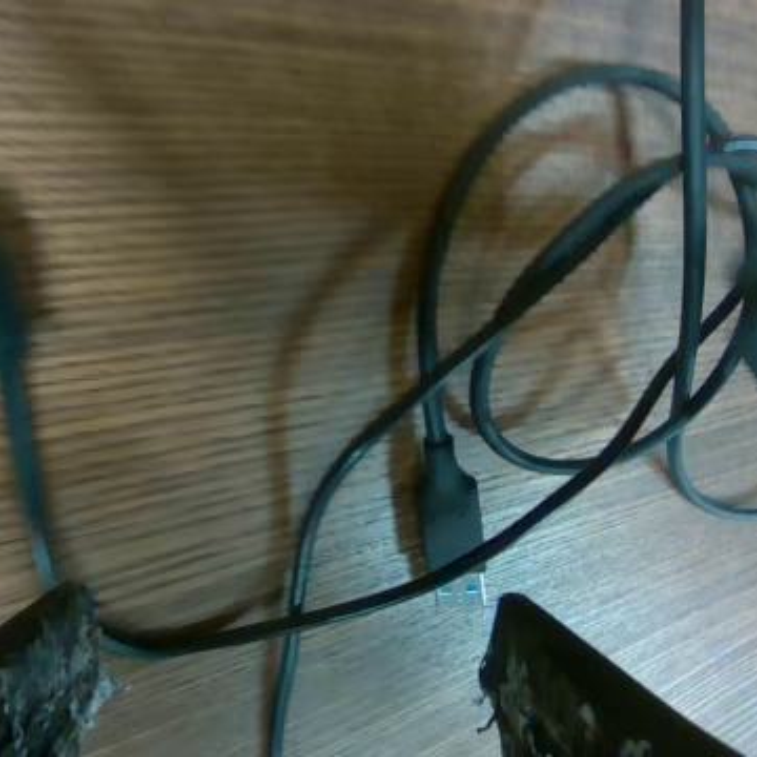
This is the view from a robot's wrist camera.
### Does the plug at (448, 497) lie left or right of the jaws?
For the plug at (448, 497), it's right.

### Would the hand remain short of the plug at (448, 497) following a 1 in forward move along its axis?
yes

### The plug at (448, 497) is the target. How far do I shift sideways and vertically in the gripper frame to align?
You'd move 1.4 in to the right and 0.9 in down.

